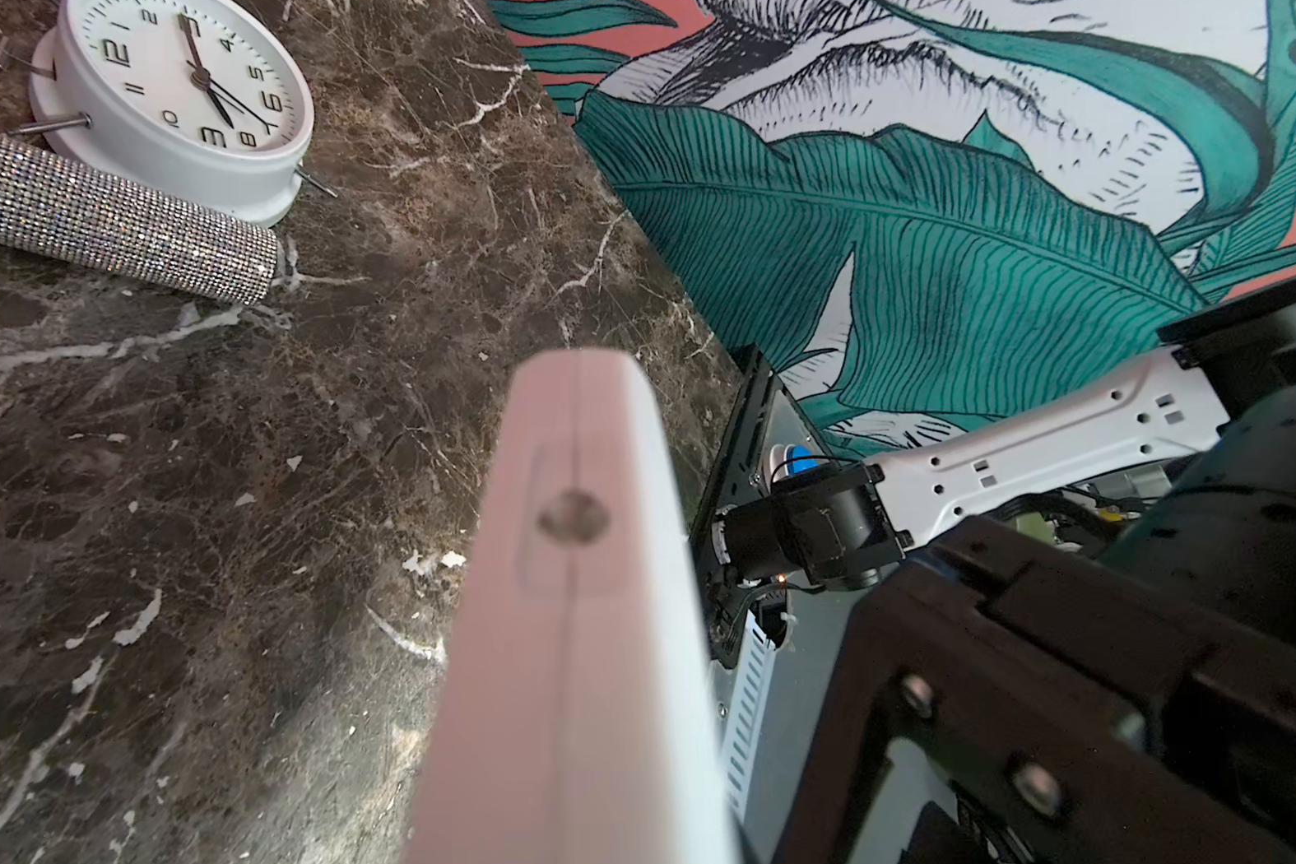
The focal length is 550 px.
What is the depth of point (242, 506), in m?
0.260
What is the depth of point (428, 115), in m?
0.455
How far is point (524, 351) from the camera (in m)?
0.428
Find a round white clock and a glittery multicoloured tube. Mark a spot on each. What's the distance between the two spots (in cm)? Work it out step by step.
Round white clock: at (178, 83), depth ≈ 26.8 cm
Glittery multicoloured tube: at (34, 194), depth ≈ 21.6 cm
Offset in the image plane ≈ 7.1 cm
Depth offset = 26.8 - 21.6 = 5.2 cm
Distance = √(offset in the image plane² + depth offset²) = √(7.1² + 5.2²) = 8.8 cm
